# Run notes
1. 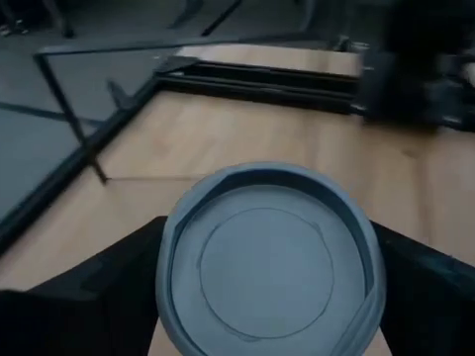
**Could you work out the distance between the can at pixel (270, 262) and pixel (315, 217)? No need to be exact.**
approx. 2 centimetres

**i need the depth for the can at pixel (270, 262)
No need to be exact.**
approx. 9 centimetres

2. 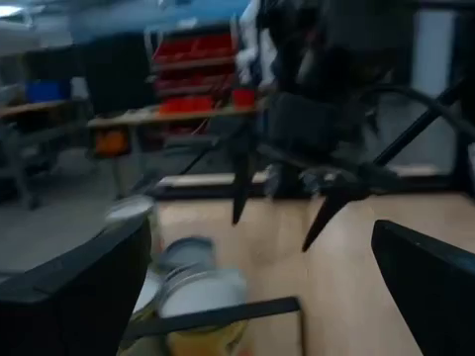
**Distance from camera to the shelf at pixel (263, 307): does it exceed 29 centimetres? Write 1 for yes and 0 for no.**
0

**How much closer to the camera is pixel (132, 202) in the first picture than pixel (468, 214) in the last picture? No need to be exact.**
25 centimetres

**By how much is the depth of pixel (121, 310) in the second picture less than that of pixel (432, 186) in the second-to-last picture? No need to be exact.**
24 centimetres

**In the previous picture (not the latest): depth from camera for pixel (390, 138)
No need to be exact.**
approx. 38 centimetres

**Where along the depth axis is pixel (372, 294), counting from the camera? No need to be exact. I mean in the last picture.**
approx. 42 centimetres

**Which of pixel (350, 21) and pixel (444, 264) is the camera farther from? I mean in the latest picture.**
pixel (350, 21)

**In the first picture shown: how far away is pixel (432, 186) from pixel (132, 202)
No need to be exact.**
approx. 32 centimetres

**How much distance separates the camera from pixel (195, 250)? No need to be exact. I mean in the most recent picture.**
approx. 40 centimetres

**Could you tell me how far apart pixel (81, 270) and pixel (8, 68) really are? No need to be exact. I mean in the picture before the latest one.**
approx. 320 centimetres

